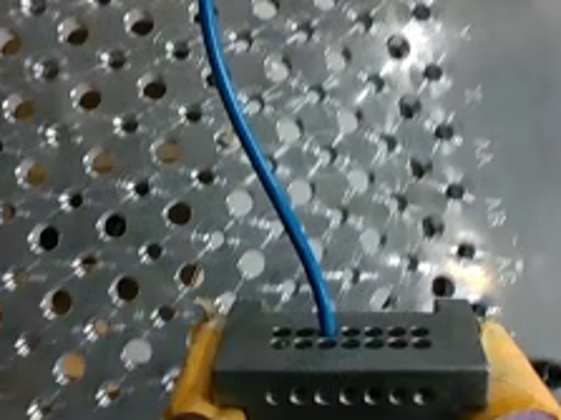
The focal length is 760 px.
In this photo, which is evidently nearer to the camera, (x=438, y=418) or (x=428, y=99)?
(x=438, y=418)

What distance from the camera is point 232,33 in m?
0.25

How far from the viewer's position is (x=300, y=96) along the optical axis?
24.7 cm

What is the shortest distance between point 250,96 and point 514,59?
9.0 cm

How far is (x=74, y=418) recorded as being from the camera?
0.770 feet

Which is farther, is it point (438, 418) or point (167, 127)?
point (167, 127)

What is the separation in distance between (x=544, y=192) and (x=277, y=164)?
0.09m

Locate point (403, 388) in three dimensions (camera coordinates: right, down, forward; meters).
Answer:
(0.018, 0.027, 0.111)

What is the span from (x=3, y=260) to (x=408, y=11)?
15.1cm

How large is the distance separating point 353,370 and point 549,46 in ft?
0.60

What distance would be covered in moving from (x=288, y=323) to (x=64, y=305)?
13.3 cm

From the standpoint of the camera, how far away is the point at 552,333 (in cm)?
24.9

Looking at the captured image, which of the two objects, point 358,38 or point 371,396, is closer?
point 371,396

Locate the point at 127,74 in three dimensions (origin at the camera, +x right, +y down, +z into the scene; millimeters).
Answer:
(-47, -42, 243)

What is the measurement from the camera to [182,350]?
0.782ft

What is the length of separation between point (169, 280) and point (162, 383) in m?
0.03

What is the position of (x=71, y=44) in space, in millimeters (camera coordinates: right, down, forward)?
(-65, -52, 246)

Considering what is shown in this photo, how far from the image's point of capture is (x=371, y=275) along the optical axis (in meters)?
0.24

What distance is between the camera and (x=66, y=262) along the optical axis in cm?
23.8

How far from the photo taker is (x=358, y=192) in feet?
0.81

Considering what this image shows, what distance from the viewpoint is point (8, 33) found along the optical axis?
0.24 m
